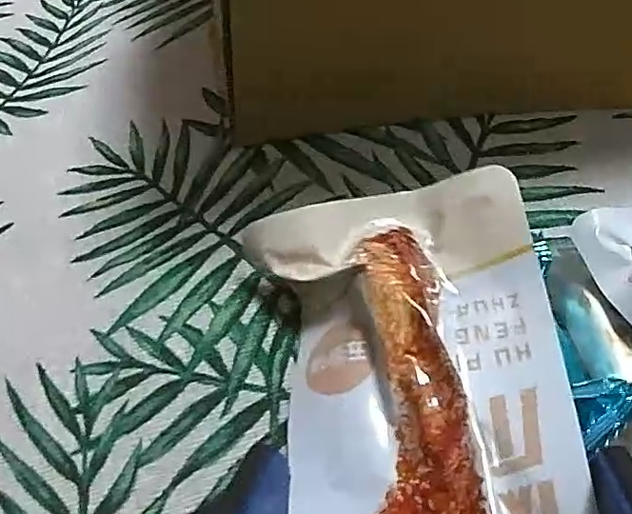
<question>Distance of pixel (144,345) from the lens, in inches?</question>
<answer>5.7</answer>
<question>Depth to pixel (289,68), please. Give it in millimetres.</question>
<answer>166</answer>
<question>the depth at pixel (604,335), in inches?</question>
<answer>5.1</answer>
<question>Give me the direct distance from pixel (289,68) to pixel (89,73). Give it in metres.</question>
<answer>0.099</answer>
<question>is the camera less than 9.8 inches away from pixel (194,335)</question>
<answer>yes</answer>
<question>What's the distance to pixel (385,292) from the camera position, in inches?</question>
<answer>5.1</answer>
